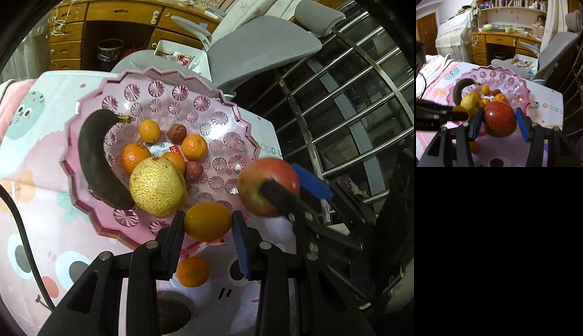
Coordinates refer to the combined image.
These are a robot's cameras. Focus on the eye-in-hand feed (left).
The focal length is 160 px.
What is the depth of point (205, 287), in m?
0.20
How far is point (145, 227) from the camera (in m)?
0.15
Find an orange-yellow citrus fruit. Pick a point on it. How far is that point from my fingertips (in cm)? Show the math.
Where the fingertips would meet: at (205, 217), depth: about 13.1 cm
Orange-yellow citrus fruit: at (208, 221), depth: about 10.7 cm
Forward = object depth - fingertip depth = 10.7 - 13.1 = -2.4 cm
Right of the fingertips: about 0.2 cm
Down from the fingertips: about -0.3 cm
Total distance = sqrt(forward^2 + right^2 + down^2) = sqrt((-2.4)^2 + 0.2^2 + (-0.3)^2) = 2.4 cm
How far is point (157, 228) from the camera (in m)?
0.16
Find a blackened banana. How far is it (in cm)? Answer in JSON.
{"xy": [96, 162], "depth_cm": 12.7}
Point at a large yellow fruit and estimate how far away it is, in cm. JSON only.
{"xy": [157, 186], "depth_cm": 14.0}
